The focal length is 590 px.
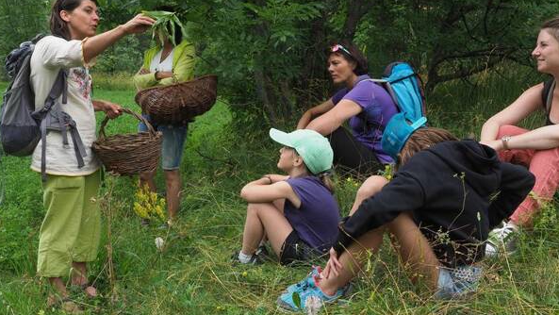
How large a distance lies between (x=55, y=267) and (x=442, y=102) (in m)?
4.47

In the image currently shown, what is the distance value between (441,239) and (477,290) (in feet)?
1.11

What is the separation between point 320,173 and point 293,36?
1120 mm

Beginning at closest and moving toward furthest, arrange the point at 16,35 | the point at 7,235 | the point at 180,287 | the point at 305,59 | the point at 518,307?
the point at 518,307, the point at 180,287, the point at 7,235, the point at 305,59, the point at 16,35

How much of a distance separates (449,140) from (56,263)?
2264 mm

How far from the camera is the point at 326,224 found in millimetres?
3605

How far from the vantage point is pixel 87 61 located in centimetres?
317

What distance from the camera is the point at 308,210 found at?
358cm

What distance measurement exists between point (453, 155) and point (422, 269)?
22.1 inches

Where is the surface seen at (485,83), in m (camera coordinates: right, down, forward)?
(2.27, -0.82, 6.51)

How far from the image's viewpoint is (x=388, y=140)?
3.14m

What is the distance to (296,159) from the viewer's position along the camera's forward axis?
3701 millimetres

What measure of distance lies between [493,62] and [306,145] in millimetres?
3479

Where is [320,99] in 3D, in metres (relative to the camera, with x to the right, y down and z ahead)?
(0.42, -0.59, 5.99)

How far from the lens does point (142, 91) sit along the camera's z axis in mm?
4601

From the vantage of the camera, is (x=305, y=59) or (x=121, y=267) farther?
(x=305, y=59)

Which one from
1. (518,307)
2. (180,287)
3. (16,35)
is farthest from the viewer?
(16,35)

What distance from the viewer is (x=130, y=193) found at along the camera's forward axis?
570 cm

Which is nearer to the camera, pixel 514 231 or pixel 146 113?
pixel 514 231

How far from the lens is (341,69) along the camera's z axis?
16.0ft

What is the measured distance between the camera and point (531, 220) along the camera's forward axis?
135 inches

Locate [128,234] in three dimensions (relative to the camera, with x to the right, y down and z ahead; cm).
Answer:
(-112, 57, 438)
